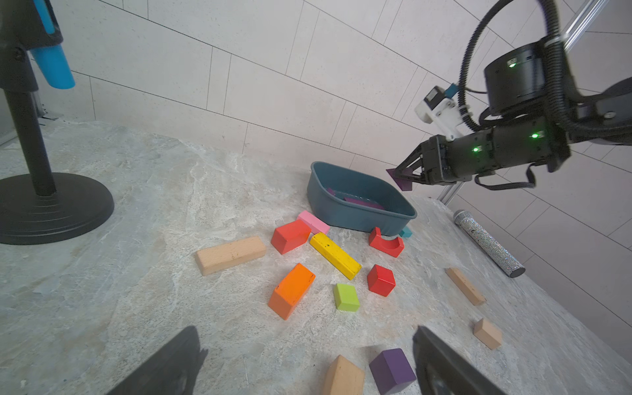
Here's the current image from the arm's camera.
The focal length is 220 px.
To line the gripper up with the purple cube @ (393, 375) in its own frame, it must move 170 mm down.
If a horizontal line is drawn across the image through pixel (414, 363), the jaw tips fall above it.
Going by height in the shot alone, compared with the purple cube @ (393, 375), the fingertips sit higher.
